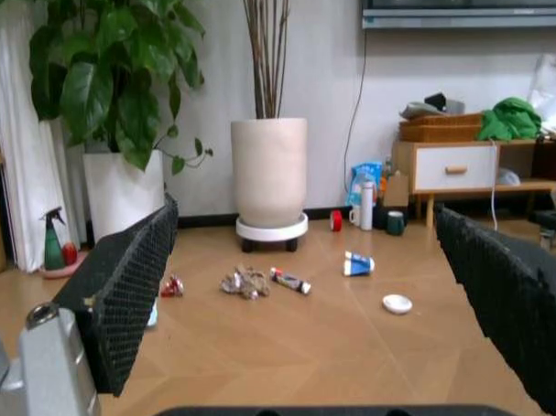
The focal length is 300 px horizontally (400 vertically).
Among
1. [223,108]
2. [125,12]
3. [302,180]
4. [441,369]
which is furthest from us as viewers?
[223,108]

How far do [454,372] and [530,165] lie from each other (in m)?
1.883

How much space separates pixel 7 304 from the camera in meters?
1.131

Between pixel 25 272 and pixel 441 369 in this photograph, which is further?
pixel 25 272

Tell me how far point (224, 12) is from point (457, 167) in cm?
155.4

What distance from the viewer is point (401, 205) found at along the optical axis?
1752 millimetres

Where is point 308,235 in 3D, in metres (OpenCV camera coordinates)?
(0.178, 0.122, 1.746)

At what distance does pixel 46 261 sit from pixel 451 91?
2.461 metres

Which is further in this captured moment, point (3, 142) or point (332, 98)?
point (332, 98)

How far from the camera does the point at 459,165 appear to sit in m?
1.713

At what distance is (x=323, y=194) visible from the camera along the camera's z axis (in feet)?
6.581

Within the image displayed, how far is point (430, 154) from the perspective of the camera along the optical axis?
5.594 ft

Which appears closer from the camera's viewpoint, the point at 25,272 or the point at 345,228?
the point at 25,272

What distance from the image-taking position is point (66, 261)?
141.3 centimetres

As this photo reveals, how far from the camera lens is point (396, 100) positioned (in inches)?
77.20

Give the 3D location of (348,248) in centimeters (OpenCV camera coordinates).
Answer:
(36.7, 15.7, 154.3)

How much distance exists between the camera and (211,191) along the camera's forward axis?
1953 millimetres

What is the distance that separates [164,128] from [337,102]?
1115 millimetres

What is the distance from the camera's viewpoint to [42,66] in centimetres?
122.1

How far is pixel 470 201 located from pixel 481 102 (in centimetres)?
51.0

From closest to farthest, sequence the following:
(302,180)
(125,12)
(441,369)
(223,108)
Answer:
1. (441,369)
2. (125,12)
3. (302,180)
4. (223,108)

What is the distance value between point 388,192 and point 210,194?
1122mm

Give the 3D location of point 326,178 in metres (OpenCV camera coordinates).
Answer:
(0.326, -0.147, 1.991)
